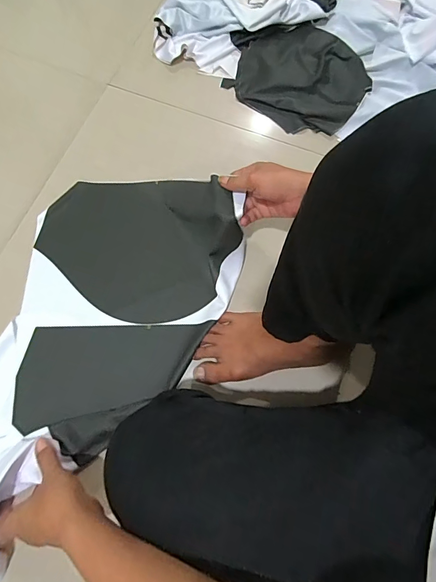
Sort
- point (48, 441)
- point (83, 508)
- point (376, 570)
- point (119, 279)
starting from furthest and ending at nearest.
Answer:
point (119, 279), point (48, 441), point (83, 508), point (376, 570)

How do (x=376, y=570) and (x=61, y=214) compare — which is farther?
(x=61, y=214)

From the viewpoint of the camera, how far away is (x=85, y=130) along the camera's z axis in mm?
683

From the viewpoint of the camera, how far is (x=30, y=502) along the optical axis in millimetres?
501

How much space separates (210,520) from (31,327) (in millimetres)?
398

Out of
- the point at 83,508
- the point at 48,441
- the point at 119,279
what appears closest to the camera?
the point at 83,508

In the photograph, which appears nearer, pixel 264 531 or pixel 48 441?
pixel 264 531

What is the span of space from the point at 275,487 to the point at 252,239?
376 mm

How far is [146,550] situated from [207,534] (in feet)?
0.202

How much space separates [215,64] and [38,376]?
2.179ft

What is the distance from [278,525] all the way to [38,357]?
0.421 meters

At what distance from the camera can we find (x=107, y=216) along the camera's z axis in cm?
65.5

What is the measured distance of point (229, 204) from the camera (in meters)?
0.565

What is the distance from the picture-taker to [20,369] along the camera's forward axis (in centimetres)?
62.0

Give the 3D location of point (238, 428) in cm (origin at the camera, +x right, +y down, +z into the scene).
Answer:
(2.3, 13.8, 43.6)

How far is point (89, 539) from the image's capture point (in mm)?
424

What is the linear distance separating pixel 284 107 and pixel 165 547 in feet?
2.302

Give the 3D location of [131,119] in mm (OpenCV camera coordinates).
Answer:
(-172, -348, 693)

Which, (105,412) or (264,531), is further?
(105,412)

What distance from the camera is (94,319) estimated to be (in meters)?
0.630

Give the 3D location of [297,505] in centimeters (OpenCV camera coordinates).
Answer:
(7.6, 19.3, 39.4)

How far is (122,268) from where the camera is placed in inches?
25.65

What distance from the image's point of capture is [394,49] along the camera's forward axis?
69.8 centimetres
